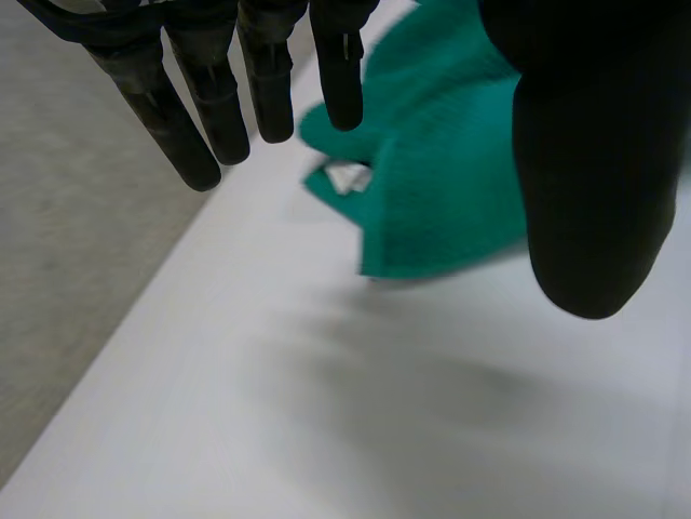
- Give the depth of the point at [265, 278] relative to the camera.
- About 41.8 centimeters.
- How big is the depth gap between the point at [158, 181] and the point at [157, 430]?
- About 19.2 centimeters.
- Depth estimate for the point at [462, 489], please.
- About 20.7 centimeters.
